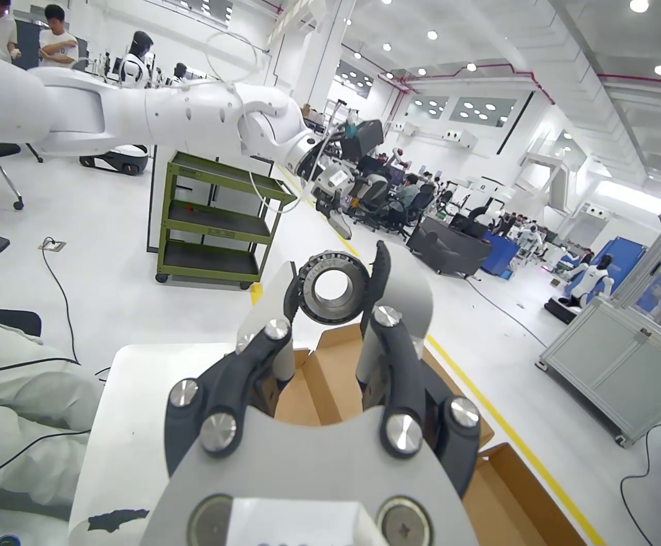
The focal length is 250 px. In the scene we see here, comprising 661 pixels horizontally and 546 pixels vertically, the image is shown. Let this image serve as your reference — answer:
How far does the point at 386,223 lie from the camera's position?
4.337m

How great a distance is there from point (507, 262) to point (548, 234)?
214.3 cm

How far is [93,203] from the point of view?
2.050m

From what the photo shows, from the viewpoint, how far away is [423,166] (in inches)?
235.11

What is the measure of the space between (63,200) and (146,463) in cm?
255.7

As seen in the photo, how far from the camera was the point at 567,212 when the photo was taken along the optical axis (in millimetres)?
4751

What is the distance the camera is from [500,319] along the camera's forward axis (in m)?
2.838

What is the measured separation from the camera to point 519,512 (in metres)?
0.306

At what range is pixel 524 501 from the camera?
0.307 m

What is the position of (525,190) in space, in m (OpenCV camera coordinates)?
(4.229, -1.484, 4.875)

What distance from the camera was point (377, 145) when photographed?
0.355m

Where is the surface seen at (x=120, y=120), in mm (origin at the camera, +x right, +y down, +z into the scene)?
(-300, -209, 349)

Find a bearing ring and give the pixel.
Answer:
[334,293]

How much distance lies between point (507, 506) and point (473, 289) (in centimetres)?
356.3

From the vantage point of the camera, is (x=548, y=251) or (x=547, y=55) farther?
(x=548, y=251)

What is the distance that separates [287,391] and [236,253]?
148.8 centimetres

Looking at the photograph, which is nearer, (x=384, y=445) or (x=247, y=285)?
(x=384, y=445)

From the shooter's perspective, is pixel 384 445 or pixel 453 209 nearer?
pixel 384 445
